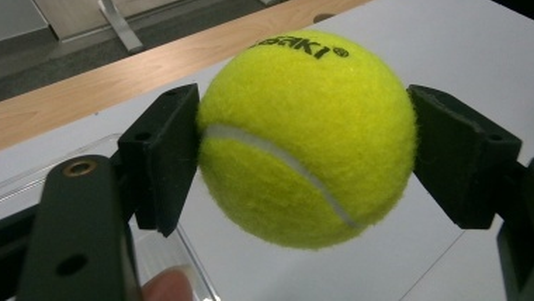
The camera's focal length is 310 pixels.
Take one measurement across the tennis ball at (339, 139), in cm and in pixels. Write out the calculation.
Physical size ≈ 6.6 cm
Edges: (201, 139), (416, 139)
Size in pixels = 416 - 201 = 215 px
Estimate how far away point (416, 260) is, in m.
0.230
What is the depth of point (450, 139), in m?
0.087
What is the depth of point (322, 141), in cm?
7.6
